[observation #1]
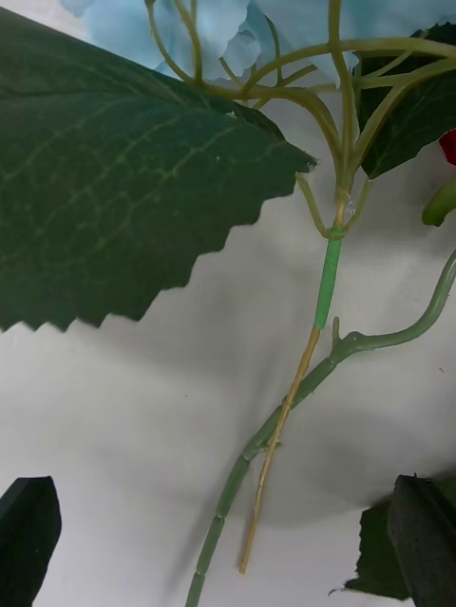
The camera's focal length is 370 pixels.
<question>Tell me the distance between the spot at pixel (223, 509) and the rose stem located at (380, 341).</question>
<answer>~0.106 metres</answer>
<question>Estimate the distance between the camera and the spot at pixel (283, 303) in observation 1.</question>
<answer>~0.151 metres</answer>
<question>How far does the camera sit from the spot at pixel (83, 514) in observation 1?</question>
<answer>~0.175 metres</answer>
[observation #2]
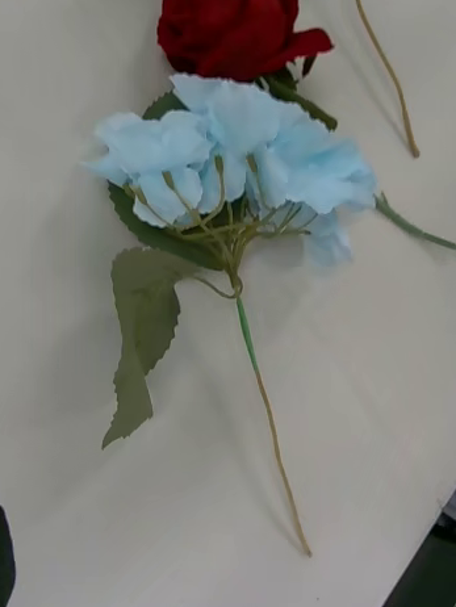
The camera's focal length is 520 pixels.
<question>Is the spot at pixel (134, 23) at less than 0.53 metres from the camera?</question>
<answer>yes</answer>
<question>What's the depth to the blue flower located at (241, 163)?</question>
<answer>~0.246 metres</answer>
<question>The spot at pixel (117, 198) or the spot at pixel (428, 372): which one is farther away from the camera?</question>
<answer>the spot at pixel (428, 372)</answer>
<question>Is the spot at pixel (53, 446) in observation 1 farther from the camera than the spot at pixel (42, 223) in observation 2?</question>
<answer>no</answer>
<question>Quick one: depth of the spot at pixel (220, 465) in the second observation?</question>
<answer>~0.328 metres</answer>
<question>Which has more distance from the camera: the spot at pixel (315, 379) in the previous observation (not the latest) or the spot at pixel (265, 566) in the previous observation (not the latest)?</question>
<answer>the spot at pixel (265, 566) in the previous observation (not the latest)</answer>
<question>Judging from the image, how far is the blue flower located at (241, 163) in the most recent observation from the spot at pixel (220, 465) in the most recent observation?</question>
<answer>~0.187 metres</answer>
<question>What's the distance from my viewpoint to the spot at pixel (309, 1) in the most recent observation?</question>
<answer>~0.341 metres</answer>
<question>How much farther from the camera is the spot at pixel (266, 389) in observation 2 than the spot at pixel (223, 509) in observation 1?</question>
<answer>0.166 metres</answer>
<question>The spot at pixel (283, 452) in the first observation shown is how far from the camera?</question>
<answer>~0.168 metres</answer>
